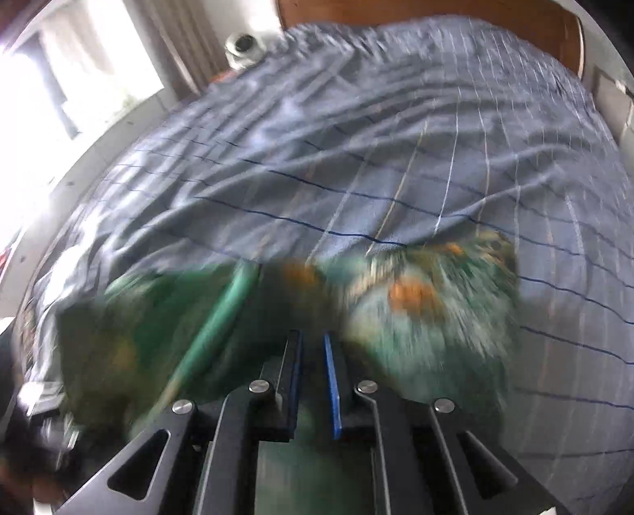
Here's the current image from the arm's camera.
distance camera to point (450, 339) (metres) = 0.134
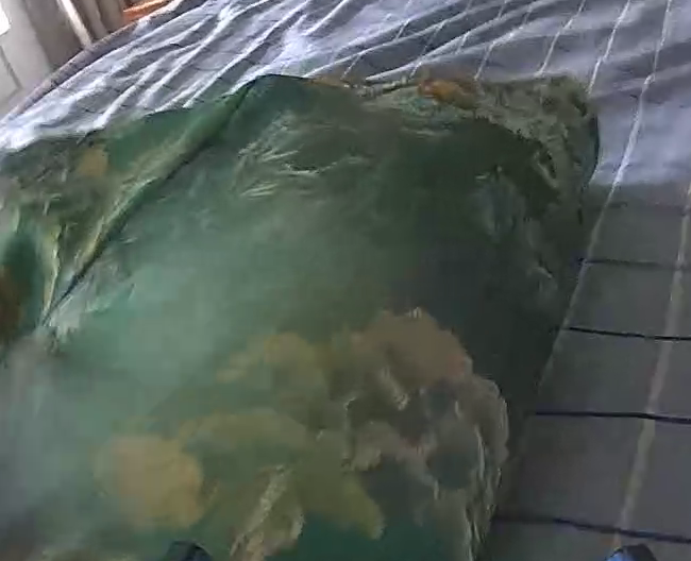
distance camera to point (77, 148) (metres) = 0.292
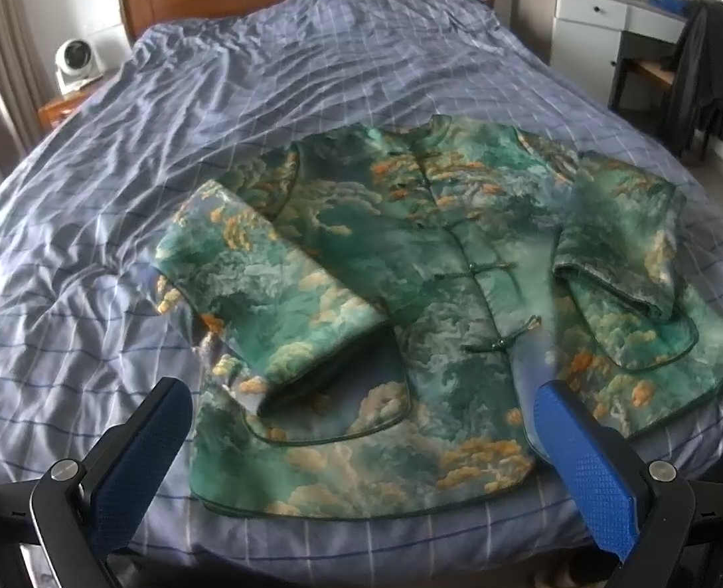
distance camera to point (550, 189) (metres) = 0.542
